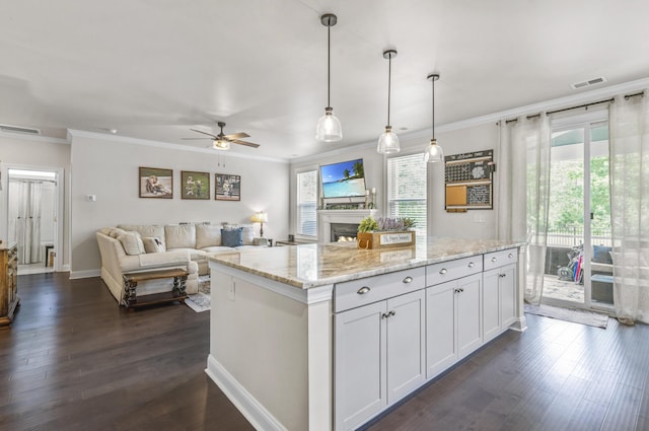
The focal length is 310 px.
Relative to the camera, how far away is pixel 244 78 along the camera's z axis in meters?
3.30

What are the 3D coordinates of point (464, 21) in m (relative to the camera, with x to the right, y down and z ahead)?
(1.04, -1.44, 2.29)

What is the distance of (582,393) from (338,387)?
5.95ft

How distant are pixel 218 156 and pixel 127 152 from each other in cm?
181

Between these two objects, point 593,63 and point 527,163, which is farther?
point 527,163

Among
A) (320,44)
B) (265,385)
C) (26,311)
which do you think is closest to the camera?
(265,385)

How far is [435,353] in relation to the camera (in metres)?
2.21

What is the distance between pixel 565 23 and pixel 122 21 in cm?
332

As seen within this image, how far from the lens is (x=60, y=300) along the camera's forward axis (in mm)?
4211

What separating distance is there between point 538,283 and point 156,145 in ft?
23.1

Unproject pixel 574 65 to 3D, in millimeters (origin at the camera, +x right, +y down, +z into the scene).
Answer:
(2428, -1458, 2996)

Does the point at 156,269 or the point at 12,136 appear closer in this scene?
the point at 156,269

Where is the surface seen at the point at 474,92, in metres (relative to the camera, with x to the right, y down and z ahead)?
(1.79, -1.47, 3.69)

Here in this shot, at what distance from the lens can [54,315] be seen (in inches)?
142

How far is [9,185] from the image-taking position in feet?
21.1

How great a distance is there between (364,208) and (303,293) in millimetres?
4993

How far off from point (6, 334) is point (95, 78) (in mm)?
2751

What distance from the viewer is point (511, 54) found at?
2.78 m

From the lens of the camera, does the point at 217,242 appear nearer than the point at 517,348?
No

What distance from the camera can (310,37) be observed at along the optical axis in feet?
8.20

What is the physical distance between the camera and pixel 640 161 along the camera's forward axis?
3.34m

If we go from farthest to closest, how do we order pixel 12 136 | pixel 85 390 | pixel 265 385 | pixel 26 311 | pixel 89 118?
pixel 12 136 → pixel 89 118 → pixel 26 311 → pixel 85 390 → pixel 265 385

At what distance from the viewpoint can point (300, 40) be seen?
2543 millimetres
